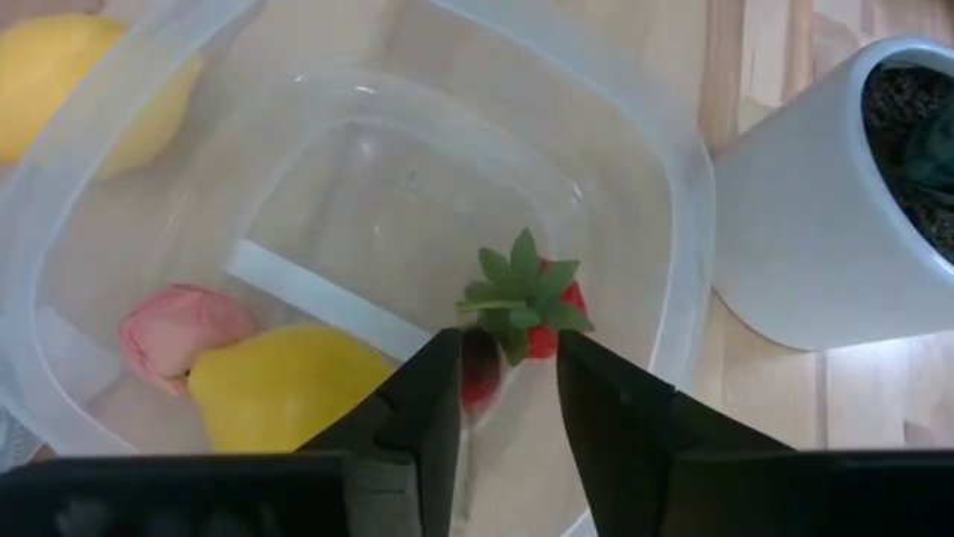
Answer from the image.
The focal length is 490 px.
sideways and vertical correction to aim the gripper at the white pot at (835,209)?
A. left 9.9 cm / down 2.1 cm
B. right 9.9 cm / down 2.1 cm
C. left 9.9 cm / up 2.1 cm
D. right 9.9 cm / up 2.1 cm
D
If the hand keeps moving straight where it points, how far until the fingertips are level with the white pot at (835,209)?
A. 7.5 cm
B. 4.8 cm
B
